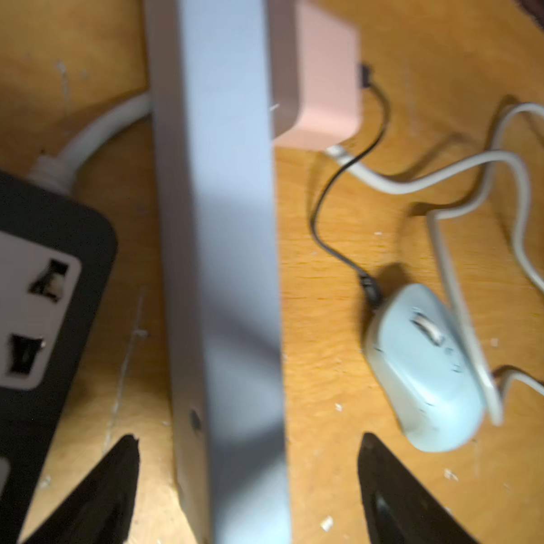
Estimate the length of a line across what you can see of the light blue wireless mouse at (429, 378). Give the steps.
Physical size ~ 9.0 cm
Opposite edges: (389, 298), (462, 444)
Size in the image = sqrt((462 - 389)**2 + (444 - 298)**2) = 163 px
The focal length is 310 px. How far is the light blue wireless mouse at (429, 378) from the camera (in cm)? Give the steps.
Depth = focal length * physical size / size in the image = 310 * 9.0 / 163 = 17.1 cm
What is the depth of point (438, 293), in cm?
22.4
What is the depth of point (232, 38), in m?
0.09
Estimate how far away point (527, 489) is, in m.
0.29
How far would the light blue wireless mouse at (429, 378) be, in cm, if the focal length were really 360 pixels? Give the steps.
Depth = focal length * physical size / size in the image = 360 * 9.0 / 163 = 19.9 cm
